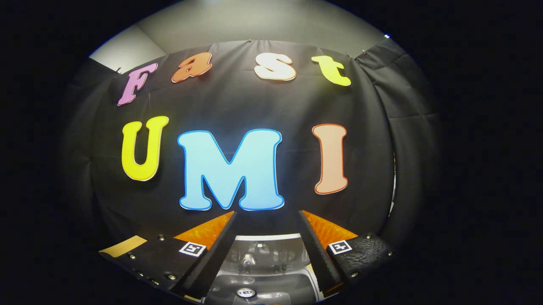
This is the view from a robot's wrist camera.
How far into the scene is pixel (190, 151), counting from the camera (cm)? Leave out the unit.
38.3
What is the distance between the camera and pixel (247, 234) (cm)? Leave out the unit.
39.2
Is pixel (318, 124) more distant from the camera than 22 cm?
Yep
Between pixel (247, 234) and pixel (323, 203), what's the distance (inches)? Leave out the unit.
12.0
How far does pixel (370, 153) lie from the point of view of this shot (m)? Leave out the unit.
0.487
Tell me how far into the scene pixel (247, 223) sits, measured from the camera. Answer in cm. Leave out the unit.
39.4
